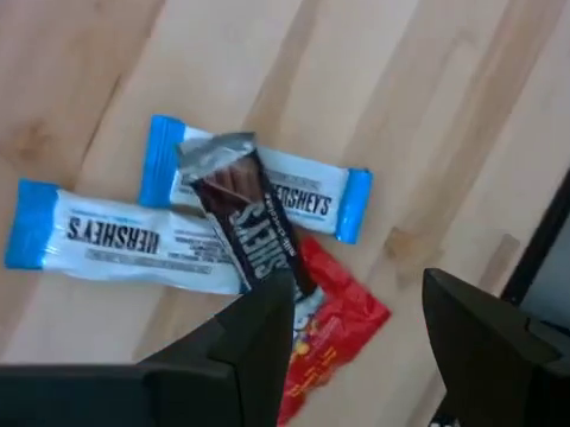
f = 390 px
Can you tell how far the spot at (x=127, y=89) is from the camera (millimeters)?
Roughly 148 mm.

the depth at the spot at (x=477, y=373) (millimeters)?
Roughly 72 mm.

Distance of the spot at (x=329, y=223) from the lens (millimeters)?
Roughly 174 mm.

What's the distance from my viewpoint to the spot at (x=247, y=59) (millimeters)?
Roughly 155 mm.

